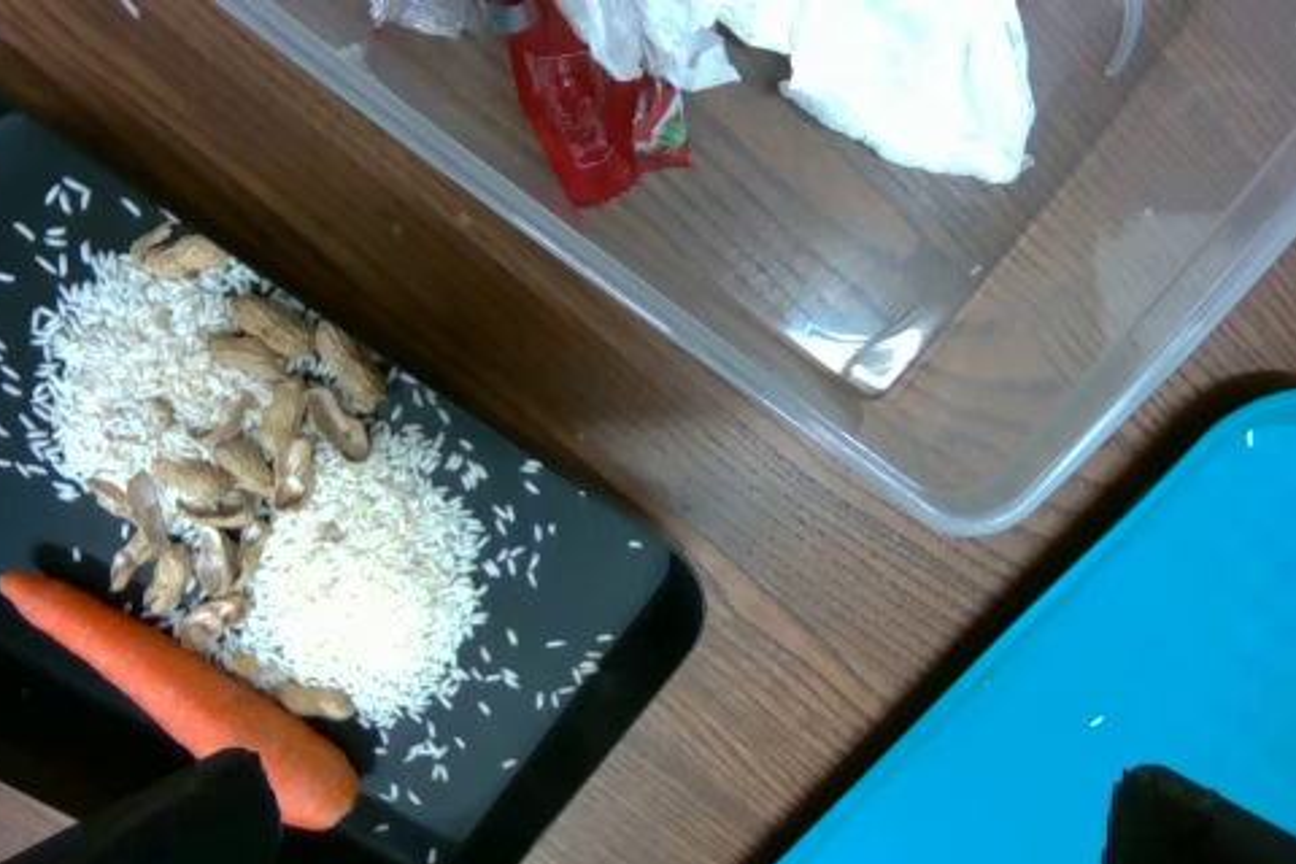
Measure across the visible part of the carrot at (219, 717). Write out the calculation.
Real span ≈ 13.4 cm
Endpoints: (22, 573), (349, 812)
Span in pixels = √((349 − 22)² + (812 − 573)²) = 405 px
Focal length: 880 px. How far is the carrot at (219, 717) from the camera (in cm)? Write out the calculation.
Distance = focal length × real span / span in pixels = 880 × 13.4 / 405 = 29.1 cm
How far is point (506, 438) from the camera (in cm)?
28.9
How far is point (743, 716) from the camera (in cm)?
32.6
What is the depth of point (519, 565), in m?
0.302
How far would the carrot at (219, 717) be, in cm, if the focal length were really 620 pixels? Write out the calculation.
Distance = focal length × real span / span in pixels = 620 × 13.4 / 405 = 20.5 cm
